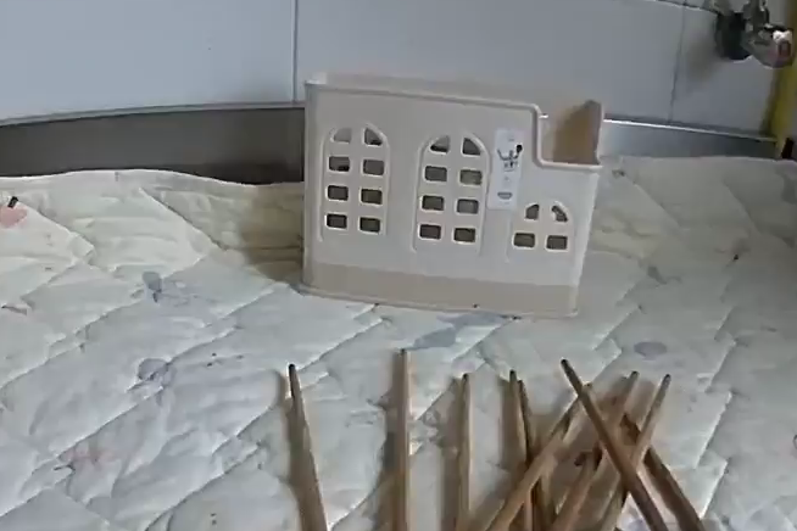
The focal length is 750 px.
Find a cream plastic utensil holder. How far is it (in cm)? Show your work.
Location: (442, 195)
Opposite edges: (304, 184), (592, 208)
Apparent size = sqrt((592 - 304)^2 + (208 - 184)^2) = 289 px
Physical size: about 18.7 cm
Distance = focal length * physical size / apparent size = 750 * 18.7 / 289 = 48.5 cm
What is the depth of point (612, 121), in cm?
58.4
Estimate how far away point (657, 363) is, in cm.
45.1
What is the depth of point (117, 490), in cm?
32.4
